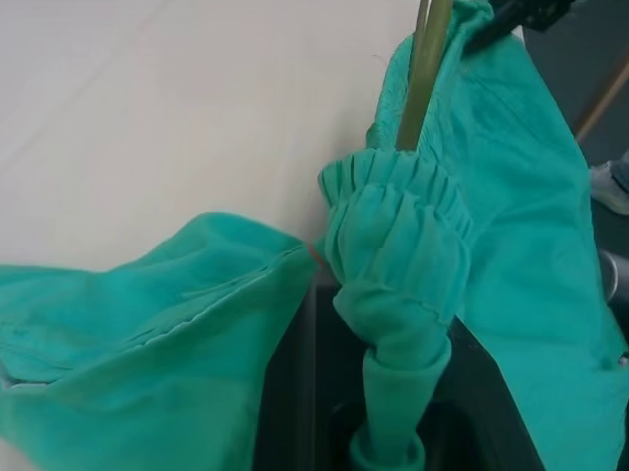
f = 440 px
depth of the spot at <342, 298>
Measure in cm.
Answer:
That's 6.2 cm.
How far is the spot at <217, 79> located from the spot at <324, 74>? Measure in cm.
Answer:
The distance is about 9.3 cm.
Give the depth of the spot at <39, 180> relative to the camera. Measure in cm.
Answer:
Roughly 28.9 cm from the viewpoint.
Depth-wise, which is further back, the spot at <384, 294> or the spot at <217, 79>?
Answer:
I'd go with the spot at <217, 79>.
